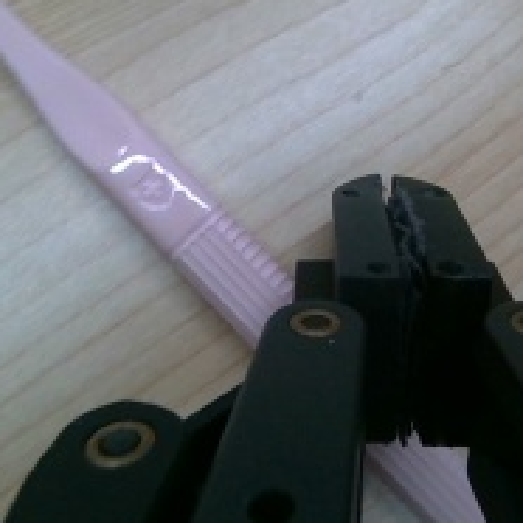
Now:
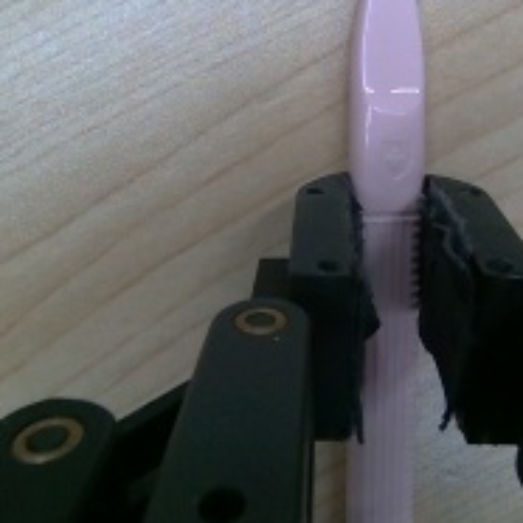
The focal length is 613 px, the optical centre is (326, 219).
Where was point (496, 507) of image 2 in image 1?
out of view
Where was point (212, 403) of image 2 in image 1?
on the gripper
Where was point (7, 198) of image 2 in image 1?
out of view
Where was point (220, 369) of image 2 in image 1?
on the gripper
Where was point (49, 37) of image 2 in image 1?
out of view
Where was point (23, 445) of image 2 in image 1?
on the gripper
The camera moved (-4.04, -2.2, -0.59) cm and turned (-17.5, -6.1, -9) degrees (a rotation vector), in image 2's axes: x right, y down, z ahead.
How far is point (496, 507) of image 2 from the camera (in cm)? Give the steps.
In image 1: out of view, so can't triangulate
Depth by eye ≈ 12.1 cm
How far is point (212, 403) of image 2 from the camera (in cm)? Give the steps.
In image 1: it moves with the camera, so can't triangulate
Depth by eye ≈ 5.8 cm
